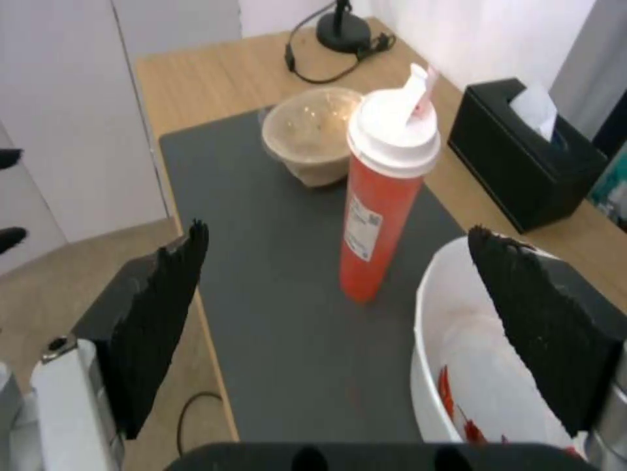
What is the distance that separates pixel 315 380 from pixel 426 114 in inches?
9.67

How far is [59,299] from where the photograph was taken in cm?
119.7

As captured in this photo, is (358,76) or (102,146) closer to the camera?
(358,76)

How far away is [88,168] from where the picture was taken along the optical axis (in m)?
1.203

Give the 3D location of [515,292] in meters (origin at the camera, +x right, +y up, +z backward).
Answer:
(0.062, -0.013, -0.098)

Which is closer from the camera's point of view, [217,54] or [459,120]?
[459,120]

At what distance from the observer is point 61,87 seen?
3.362 feet

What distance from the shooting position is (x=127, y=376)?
0.074 m

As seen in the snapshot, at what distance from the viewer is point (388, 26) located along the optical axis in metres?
0.952

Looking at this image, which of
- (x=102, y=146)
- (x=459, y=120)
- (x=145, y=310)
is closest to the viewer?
(x=145, y=310)

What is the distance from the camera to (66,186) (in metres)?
1.205

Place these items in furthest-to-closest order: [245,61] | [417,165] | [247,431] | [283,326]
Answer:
1. [245,61]
2. [283,326]
3. [247,431]
4. [417,165]

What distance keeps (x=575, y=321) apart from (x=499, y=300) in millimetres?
26

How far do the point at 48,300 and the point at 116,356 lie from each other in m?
1.489

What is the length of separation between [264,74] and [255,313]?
464 mm

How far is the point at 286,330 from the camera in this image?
0.393 m

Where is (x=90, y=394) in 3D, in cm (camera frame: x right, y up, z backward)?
(-4.3, -2.3, -6.1)

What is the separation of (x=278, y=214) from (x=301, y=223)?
0.123ft

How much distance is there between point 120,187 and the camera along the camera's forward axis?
51.21 inches

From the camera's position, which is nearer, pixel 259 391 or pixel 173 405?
pixel 259 391

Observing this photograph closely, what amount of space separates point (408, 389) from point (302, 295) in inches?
6.15

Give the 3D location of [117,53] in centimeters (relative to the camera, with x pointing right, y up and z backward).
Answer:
(-65.5, 45.1, -104.2)

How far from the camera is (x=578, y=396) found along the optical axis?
0.079 meters
